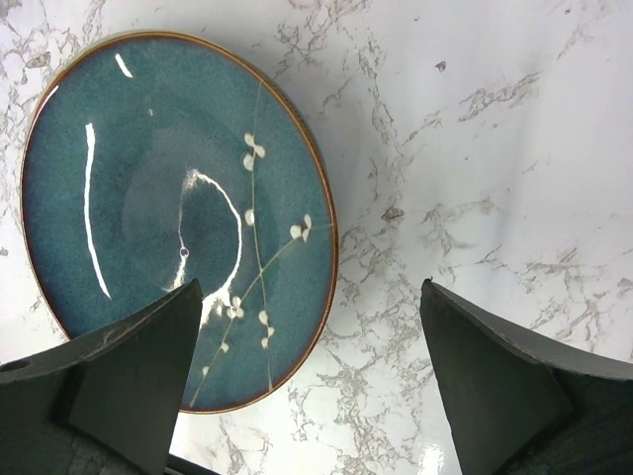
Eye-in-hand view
* **estimated depth of the dark teal plate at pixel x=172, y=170 (inches):** 9.1
* **the dark teal plate offset from gripper (L/R) (inches; use signs: + is left):** 3.2
